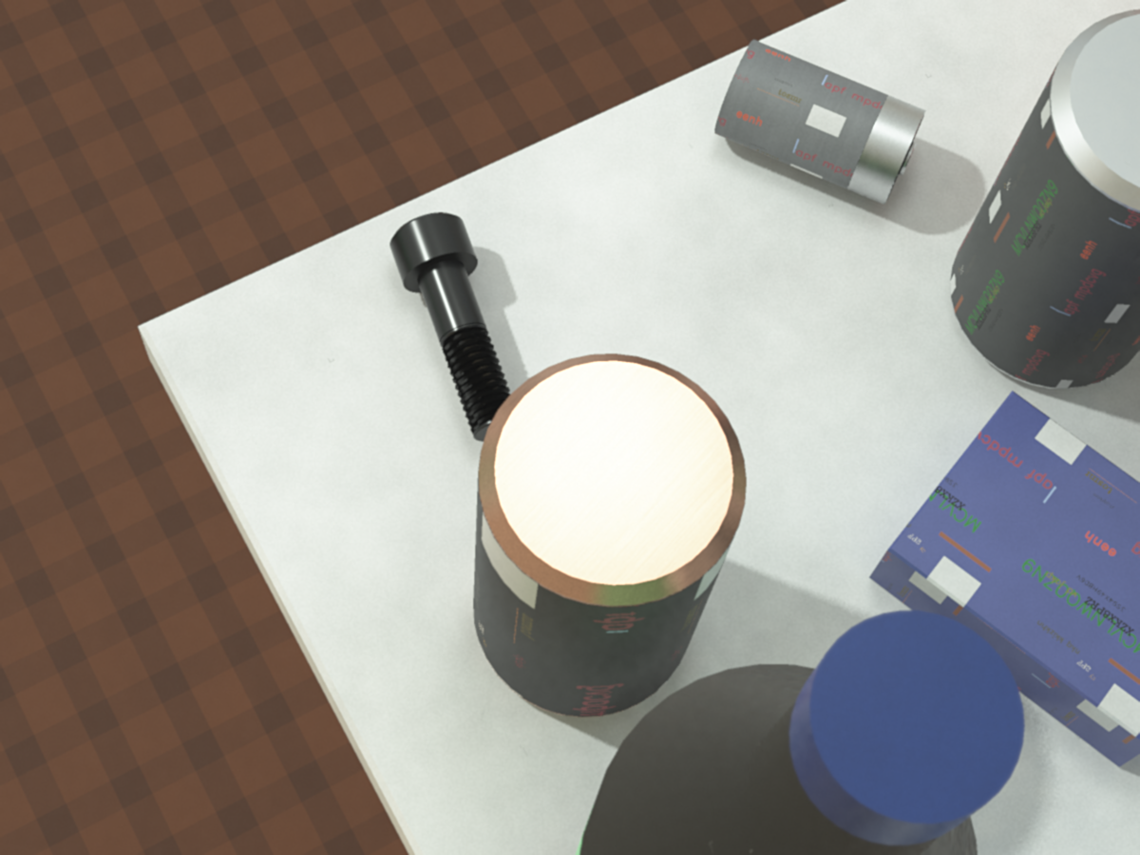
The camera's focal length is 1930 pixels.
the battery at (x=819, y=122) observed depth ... 61.6 cm
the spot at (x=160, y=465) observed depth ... 144.0 cm
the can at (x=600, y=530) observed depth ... 46.3 cm
